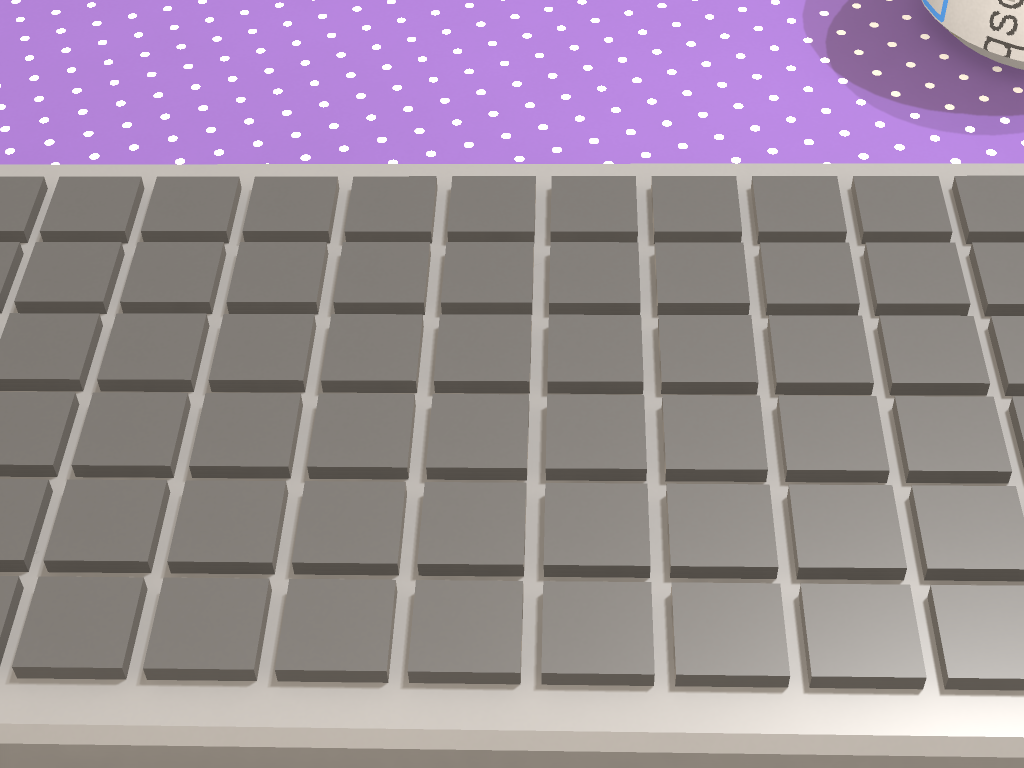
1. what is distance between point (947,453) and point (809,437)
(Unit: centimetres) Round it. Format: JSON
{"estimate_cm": 2}
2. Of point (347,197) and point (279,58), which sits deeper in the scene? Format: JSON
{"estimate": "point (279,58)"}
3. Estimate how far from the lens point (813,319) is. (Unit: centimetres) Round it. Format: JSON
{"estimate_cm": 27}
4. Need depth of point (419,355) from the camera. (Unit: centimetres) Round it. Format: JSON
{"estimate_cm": 27}
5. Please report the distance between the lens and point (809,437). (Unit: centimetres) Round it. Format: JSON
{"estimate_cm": 25}
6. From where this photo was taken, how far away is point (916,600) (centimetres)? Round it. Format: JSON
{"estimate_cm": 23}
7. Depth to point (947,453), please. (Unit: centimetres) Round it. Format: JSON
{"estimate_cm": 25}
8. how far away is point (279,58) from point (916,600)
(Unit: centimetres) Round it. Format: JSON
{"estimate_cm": 20}
